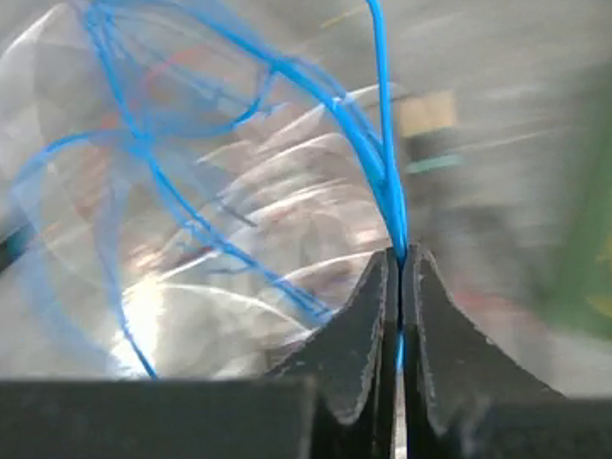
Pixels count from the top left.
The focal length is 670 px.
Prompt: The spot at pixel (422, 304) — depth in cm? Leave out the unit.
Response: 10.6

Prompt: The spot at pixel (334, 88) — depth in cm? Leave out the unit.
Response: 37.5

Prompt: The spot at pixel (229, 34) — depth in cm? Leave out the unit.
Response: 34.4

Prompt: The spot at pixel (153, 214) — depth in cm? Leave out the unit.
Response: 33.4

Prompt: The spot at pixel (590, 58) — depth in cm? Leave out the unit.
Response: 47.8

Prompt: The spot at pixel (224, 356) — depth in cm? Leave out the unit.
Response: 35.6

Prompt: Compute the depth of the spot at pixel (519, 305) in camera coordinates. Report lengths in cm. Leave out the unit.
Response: 45.8

